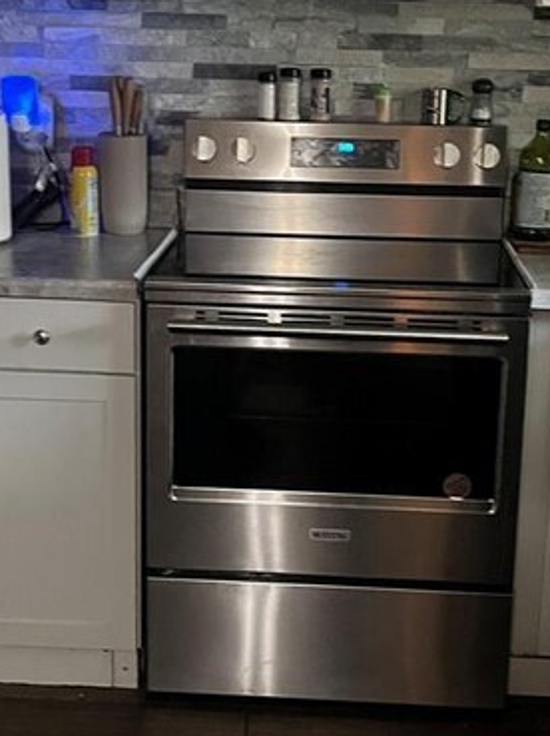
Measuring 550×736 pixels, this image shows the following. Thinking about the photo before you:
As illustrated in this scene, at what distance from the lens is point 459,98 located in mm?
2606

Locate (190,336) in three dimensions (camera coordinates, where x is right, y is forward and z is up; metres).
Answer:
(-0.16, 2.30, 0.06)

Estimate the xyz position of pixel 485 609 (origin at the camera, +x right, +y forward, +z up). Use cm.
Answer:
(43, 242, -49)

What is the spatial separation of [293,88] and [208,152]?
0.24 meters

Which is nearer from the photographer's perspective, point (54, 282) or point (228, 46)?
point (54, 282)

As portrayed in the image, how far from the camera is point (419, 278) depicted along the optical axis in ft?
8.06

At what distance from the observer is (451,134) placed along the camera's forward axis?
244cm

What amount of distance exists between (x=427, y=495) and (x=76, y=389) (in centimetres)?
73

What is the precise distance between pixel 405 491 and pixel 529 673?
502 millimetres

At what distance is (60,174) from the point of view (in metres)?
2.75

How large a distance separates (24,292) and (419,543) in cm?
93

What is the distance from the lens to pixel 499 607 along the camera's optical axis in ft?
7.92

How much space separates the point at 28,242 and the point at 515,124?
3.73 ft

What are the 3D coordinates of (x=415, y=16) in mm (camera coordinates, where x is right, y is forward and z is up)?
(322, 2670, 805)

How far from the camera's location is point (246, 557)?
243 cm

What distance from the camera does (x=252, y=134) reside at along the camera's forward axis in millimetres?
2471

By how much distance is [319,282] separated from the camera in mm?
2410

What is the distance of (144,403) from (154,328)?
0.52ft

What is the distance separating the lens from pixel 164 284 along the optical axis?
2288mm

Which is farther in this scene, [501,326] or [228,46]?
[228,46]
